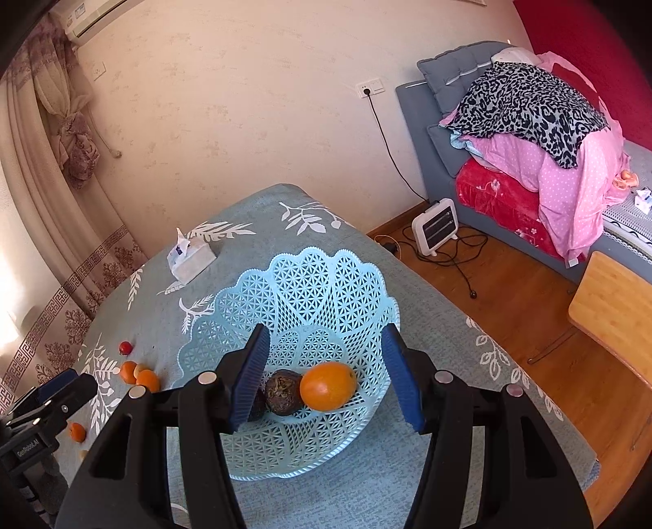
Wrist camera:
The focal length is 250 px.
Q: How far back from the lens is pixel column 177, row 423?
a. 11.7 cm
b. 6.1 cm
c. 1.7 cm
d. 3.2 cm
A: b
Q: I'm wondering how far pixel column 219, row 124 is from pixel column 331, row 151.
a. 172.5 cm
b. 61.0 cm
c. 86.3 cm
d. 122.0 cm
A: b
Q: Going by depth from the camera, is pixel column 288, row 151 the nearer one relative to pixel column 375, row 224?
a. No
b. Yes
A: b
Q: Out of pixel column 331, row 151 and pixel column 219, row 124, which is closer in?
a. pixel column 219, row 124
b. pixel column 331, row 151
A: a
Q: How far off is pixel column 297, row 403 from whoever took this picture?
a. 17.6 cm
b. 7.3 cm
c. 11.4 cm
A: a
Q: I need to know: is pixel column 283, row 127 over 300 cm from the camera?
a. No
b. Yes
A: a
